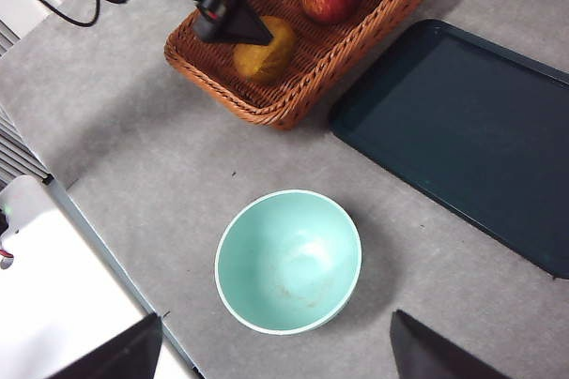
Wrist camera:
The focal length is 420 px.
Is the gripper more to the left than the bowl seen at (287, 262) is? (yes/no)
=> Yes
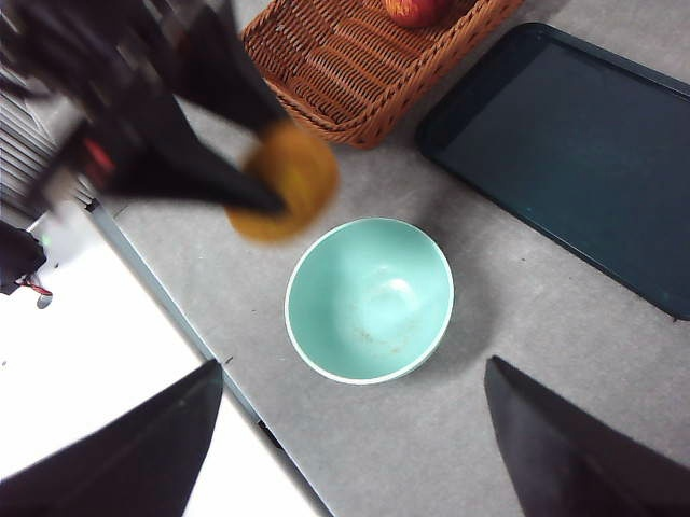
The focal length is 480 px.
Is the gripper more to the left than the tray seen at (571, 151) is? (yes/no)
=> Yes
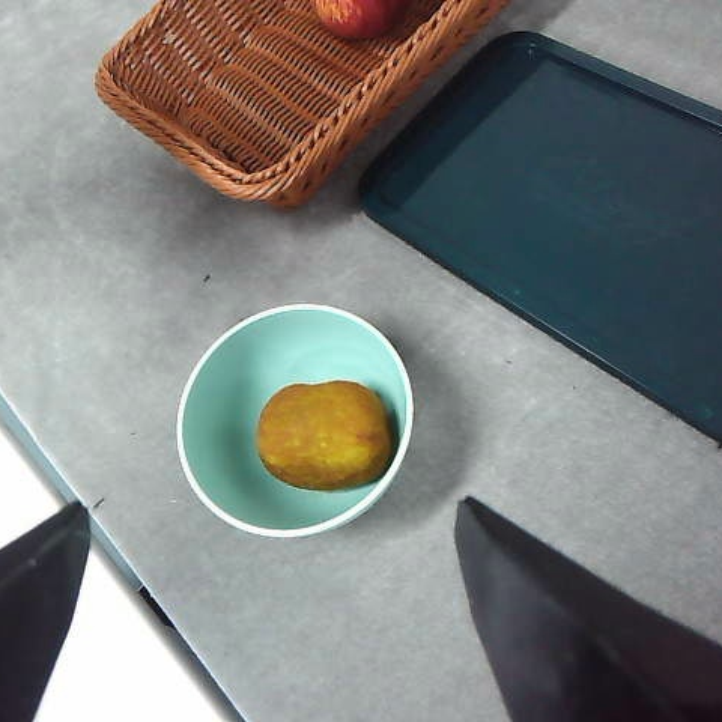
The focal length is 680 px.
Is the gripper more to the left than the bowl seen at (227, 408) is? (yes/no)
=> No
